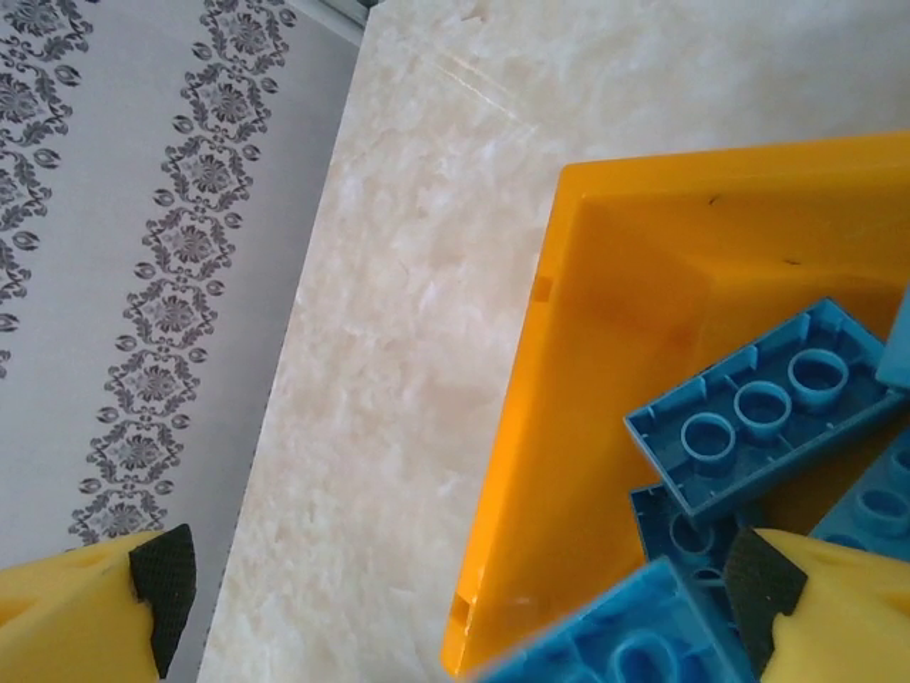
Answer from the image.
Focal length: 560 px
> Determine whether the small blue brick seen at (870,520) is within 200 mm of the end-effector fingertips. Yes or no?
Yes.
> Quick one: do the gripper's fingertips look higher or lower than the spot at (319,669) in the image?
Higher.
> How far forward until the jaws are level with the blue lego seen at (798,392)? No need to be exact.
Approximately 50 mm.
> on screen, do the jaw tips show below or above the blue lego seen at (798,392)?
Below.
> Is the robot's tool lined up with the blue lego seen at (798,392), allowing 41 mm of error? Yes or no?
No.
